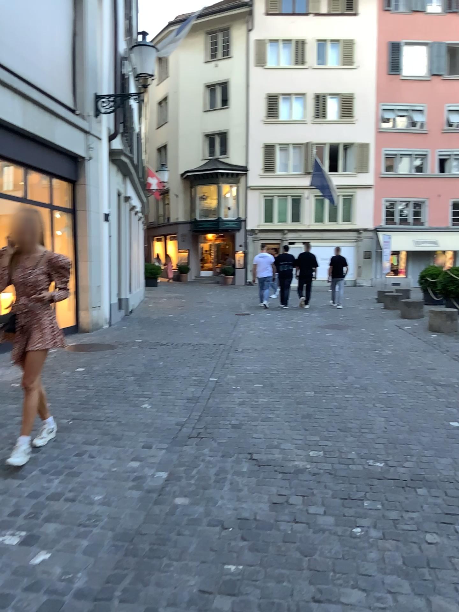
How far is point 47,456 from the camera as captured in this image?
3410 mm

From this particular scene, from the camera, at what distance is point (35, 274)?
3465 mm

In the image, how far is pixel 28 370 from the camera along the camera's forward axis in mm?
3432

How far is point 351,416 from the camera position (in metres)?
4.24

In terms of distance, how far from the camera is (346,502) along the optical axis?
2.76 m

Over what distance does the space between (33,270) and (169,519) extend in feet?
6.16

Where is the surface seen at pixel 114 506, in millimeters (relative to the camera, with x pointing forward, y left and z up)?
(2756, 619, -1128)

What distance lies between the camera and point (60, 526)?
256 centimetres

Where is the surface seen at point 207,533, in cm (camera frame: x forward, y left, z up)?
(249, 10, -115)

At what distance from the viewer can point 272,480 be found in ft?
10.0

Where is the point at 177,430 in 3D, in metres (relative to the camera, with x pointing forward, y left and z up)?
(3.97, 0.40, -1.03)

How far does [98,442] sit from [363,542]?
206cm

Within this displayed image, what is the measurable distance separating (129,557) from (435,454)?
7.09ft

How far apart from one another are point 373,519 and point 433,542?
310 mm

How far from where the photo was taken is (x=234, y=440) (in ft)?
12.3

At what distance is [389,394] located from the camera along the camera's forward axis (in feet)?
15.8

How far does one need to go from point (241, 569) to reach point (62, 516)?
3.39ft
